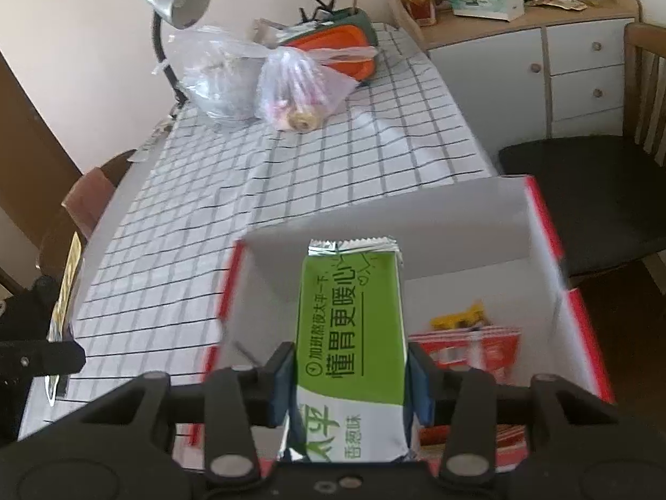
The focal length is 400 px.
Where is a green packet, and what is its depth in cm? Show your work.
Pixel: (349, 343)
Edge pixels: (296, 351), (406, 349)
Size in the image = sqrt((406 - 296)^2 + (351 - 349)^2) = 110 px
Real size: about 3.6 cm
Depth = focal length * real size / size in the image = 400 * 3.6 / 110 = 13.1 cm
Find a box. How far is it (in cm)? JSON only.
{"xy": [474, 239], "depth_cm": 36.9}
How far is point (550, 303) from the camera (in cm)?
29.8
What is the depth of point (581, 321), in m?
0.221
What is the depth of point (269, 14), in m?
0.978
